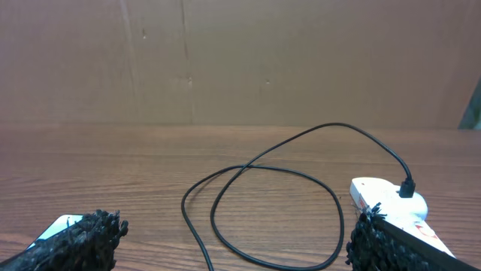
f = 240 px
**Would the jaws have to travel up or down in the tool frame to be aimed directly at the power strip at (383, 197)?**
Down

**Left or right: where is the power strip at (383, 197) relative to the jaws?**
Right

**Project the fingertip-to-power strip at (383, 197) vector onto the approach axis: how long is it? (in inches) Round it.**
7in

